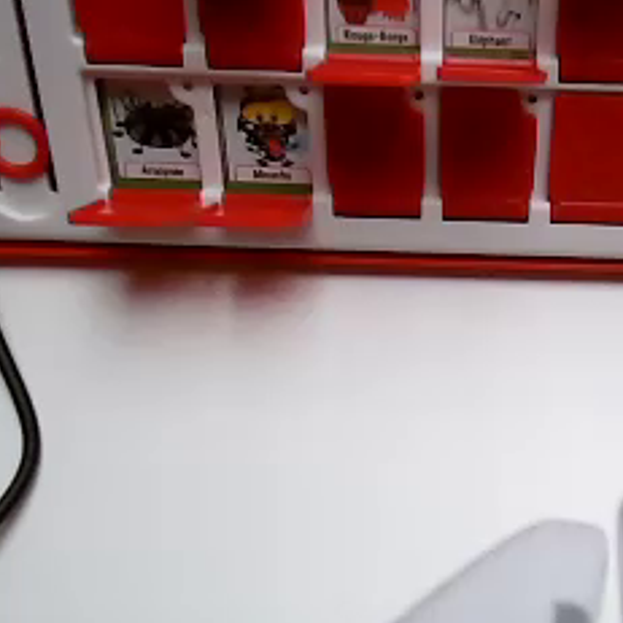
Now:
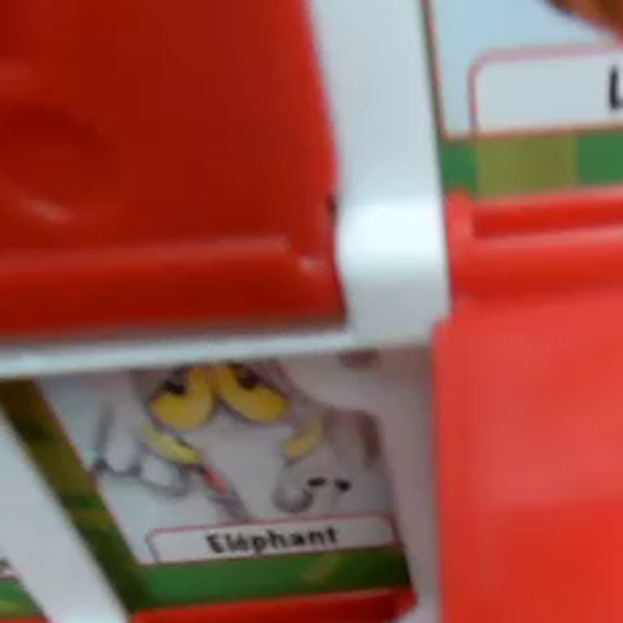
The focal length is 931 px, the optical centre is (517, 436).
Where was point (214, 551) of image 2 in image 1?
[470, 43]
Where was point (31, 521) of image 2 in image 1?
out of view
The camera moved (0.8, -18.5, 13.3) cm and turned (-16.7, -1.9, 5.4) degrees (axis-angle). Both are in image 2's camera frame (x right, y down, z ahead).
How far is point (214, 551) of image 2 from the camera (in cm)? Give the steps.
Same point in image 1: (470, 43)
Lens distortion: small
Corrected for the turn = (470, 43) rotated by (16.7, 1.9, -5.4) degrees = (437, -326)
Disparity in y = -326 − 551 = -877 px
Pixels from centre = -326 − 436 = -762 px
Depth = (focal length × move down − pixels from centre × move ahead) / disparity = (931 × (-18.5) − (-762) × 13.3) / (-877) = (-17223.5 − (-10134.6)) / (-877) = -7088.9 / (-877) = 8.1 cm
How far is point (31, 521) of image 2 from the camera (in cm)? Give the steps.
Same point in image 1: out of view, so can't triangulate
Estimated depth ≈ 7.0 cm
